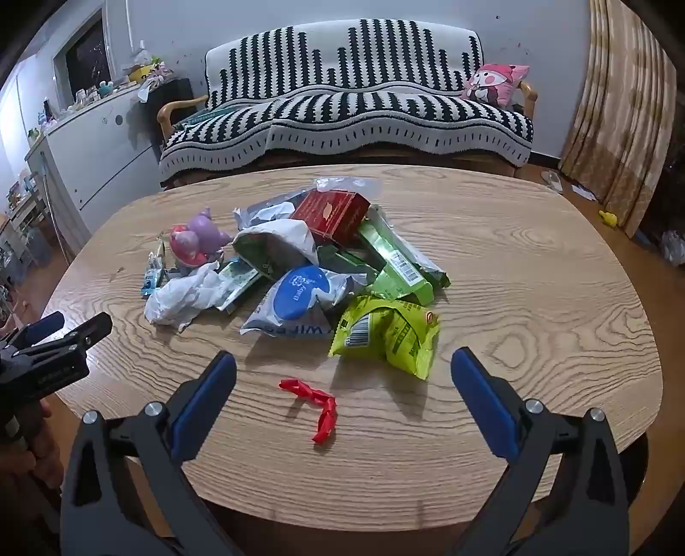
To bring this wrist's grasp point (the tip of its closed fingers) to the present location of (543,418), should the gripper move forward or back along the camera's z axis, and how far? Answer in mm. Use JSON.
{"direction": "back", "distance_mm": 75}

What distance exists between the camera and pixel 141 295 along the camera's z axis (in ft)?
0.954

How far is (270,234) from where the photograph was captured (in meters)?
0.235

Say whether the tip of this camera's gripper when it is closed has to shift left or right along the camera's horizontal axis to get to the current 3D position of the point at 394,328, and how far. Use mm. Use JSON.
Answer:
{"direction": "right", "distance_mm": 37}

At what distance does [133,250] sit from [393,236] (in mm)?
452

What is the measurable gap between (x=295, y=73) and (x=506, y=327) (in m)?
1.475

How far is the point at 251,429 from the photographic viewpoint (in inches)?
7.15

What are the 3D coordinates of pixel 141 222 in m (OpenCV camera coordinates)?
(-0.443, -0.125, 0.437)

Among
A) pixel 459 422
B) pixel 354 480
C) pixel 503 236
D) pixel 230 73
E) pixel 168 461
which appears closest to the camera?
pixel 168 461

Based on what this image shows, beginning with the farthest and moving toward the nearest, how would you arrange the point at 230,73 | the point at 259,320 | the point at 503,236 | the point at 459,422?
the point at 230,73
the point at 503,236
the point at 259,320
the point at 459,422

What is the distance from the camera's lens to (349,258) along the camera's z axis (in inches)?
10.11

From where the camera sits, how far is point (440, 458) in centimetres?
15.6

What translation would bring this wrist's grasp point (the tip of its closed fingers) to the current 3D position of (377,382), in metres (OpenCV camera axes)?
(0.027, 0.049, 0.076)

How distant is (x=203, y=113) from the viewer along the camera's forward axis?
105.8 cm

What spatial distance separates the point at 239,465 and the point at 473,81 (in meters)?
1.471

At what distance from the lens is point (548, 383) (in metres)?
0.178

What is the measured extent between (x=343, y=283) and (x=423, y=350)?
0.286ft

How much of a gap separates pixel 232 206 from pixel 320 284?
0.285 metres

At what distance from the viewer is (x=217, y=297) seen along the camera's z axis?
25.2 cm

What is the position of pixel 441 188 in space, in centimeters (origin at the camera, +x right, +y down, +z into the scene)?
(16.5, -15.5, 40.5)

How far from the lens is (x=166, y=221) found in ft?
1.364

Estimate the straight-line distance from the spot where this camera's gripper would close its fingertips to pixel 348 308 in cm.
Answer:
9.5

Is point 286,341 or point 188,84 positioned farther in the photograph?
point 188,84

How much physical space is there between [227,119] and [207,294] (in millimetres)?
971

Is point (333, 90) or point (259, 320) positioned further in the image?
point (333, 90)

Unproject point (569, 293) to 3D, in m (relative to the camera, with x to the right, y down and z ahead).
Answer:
(0.285, 0.018, 0.240)

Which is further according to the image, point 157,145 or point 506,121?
point 157,145
